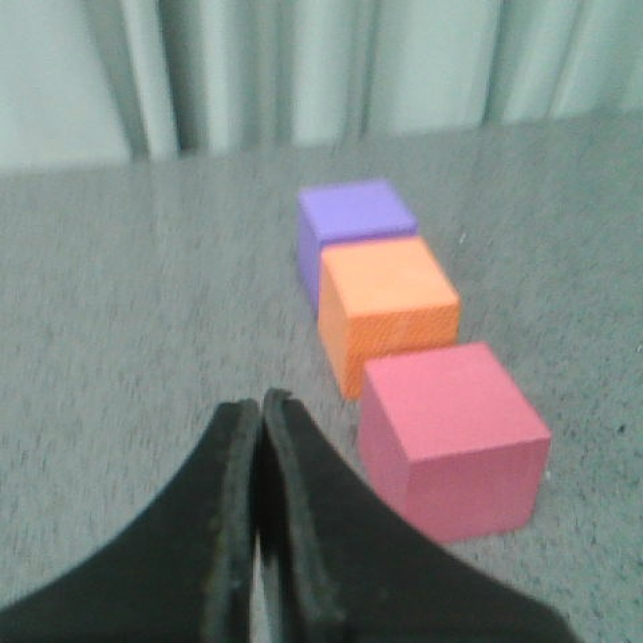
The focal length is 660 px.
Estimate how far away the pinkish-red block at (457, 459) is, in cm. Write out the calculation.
True span ≈ 8.1 cm
Endpoints: (439, 349), (470, 536)
Span in the image = √((470 − 439)² + (536 − 349)²) = 190 px
Distance from the camera = focal length × true span / span in the image = 660 × 8.1 / 190 = 28.1 cm
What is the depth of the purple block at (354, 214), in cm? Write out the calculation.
True span ≈ 7.7 cm
Endpoints: (299, 257), (391, 186)
Span in the image = √((391 − 299)² + (257 − 186)²) = 116 px
Distance from the camera = focal length × true span / span in the image = 660 × 7.7 / 116 = 43.8 cm
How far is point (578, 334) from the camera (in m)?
0.399
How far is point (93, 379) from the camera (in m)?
0.387
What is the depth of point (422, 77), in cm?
63.8
